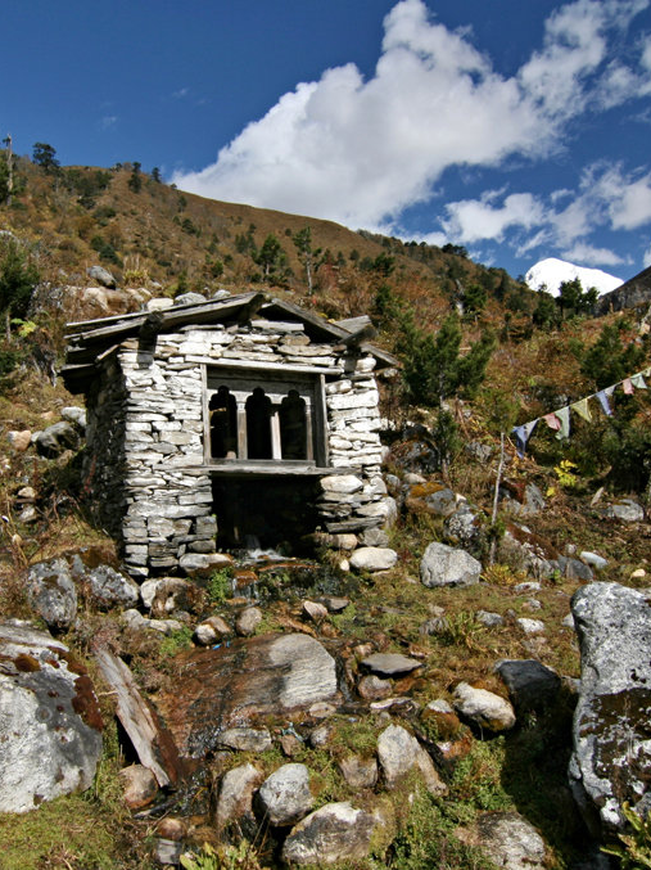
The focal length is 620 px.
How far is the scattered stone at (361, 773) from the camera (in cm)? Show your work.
Edge pixels: (339, 769), (378, 769)
Real size ≈ 29.5 cm
Size in the image = 378 − 339 = 39 px
Distance from the camera = focal length × real size / size in the image = 620 × 29.5 / 39 = 469.0 cm
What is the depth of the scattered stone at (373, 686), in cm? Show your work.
Edge pixels: (357, 687), (392, 687)
Real size ≈ 33.5 cm
Size in the image = 392 − 357 = 35 px
Distance from the camera = focal length × real size / size in the image = 620 × 33.5 / 35 = 593.4 cm
